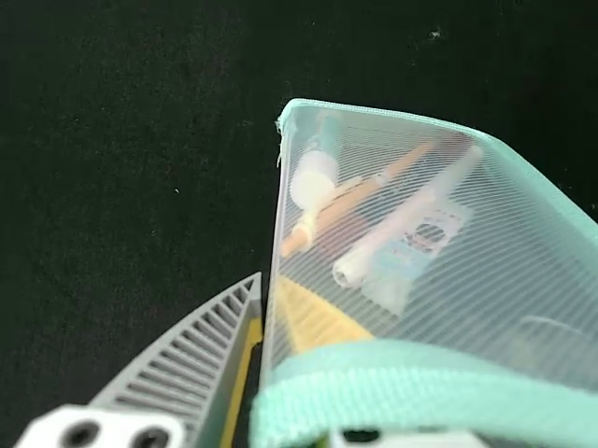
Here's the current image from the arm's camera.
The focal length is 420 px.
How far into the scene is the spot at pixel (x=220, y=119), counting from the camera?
The distance from the camera to the spot at pixel (x=220, y=119) is 28.1 centimeters.

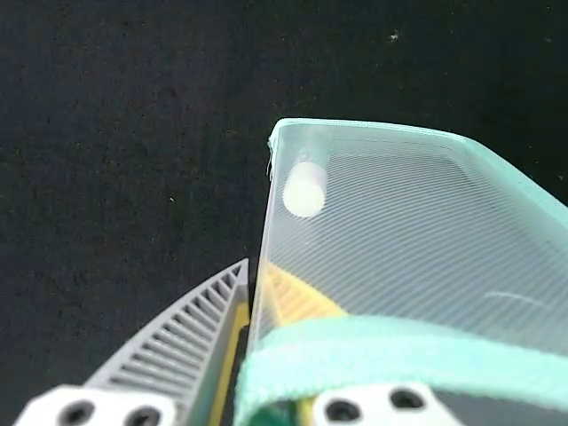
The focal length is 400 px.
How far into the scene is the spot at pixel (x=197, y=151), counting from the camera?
The distance from the camera to the spot at pixel (x=197, y=151) is 25.9 centimeters.

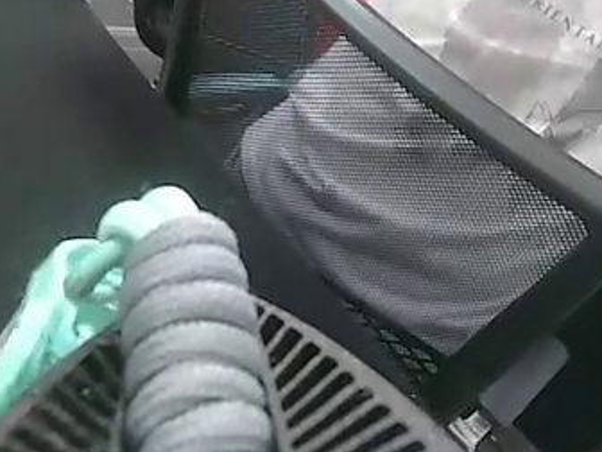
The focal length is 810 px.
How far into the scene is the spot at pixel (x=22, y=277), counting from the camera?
The distance from the camera to the spot at pixel (x=22, y=277) is 43.4 centimeters.

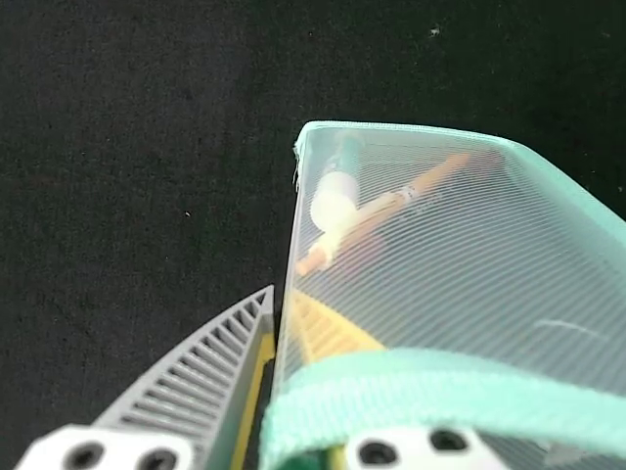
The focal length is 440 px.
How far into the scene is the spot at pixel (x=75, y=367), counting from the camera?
The distance from the camera to the spot at pixel (x=75, y=367) is 25.8 centimeters.

